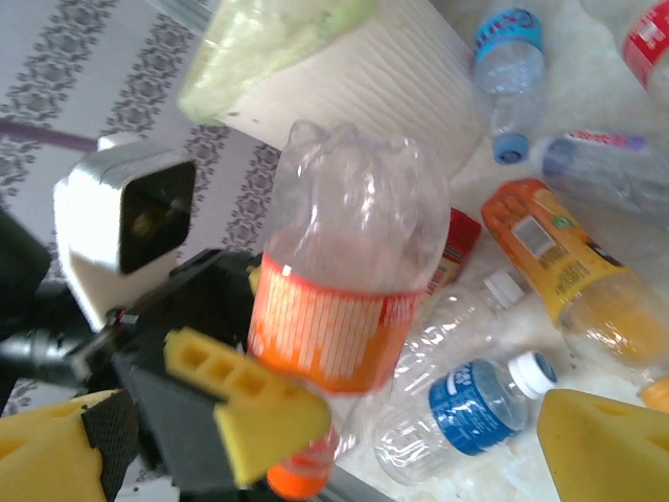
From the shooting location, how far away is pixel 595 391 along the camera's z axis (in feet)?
0.968

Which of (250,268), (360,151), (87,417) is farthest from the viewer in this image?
(250,268)

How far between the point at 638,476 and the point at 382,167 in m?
0.099

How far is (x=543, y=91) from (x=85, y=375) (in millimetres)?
478

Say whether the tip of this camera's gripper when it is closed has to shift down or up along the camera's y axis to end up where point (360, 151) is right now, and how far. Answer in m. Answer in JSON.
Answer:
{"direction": "up", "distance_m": 0.069}

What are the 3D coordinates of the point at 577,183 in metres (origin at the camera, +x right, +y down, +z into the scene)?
(0.193, -0.057, 0.324)

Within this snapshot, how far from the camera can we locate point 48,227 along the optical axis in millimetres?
659

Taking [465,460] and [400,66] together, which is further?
[400,66]

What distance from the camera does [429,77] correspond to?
1.391 ft

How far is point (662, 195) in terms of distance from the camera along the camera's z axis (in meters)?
0.267

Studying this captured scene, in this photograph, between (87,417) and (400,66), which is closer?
(87,417)

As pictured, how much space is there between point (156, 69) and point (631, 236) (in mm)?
805

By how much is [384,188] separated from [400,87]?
322 millimetres

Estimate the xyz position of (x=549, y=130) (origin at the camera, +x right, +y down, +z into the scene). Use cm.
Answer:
(21.6, -12.6, 41.1)

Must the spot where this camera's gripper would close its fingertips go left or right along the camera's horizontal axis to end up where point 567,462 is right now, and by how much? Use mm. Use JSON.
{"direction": "right", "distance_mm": 47}

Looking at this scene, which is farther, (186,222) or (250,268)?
(250,268)

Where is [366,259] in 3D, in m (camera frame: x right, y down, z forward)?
(0.010, 0.001, 0.131)

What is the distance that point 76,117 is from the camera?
69.4 cm

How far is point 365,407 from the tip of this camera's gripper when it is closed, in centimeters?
6.7

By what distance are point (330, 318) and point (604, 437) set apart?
0.079 meters

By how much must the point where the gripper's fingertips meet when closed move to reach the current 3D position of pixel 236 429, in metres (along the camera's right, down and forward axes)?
(-0.032, 0.021, 0.038)

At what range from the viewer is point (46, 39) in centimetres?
67.6

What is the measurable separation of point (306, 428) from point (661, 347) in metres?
0.224

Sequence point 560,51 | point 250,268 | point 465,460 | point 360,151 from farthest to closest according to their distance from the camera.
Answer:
point 560,51 > point 465,460 > point 250,268 > point 360,151

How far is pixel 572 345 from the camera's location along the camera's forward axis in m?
0.285

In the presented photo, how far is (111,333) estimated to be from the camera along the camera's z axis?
16.6 centimetres

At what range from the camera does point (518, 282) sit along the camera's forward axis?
37.6 cm
